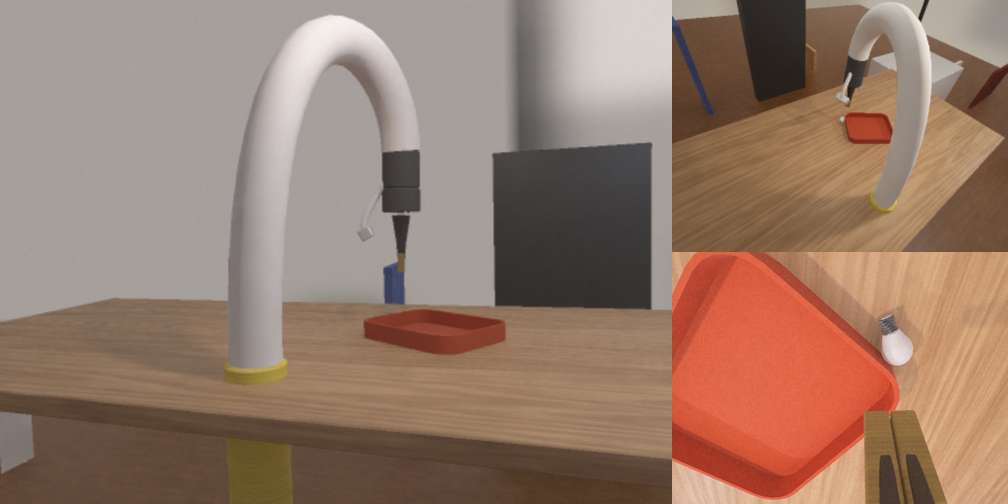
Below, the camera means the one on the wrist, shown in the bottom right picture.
Between pixel (863, 295) and the tray near (754, 377), the greater distance from the camera belongs to the tray near (754, 377).
The straight-line distance between pixel (742, 346) and pixel (863, 295) is 0.113 metres.
From the viewpoint of this photo, pixel (967, 330) is 0.168 metres away.
Pixel (742, 346) appears at a camera distance of 0.192 metres.
The bulb near (893, 340) lies at roughly 0.157 metres from the camera.
The tray near (754, 377) and the bulb near (893, 340) are 0.133 metres apart.
Pixel (832, 262) appears at a camera distance of 0.156 metres.
The range from the camera to pixel (741, 456) is 0.262 metres.
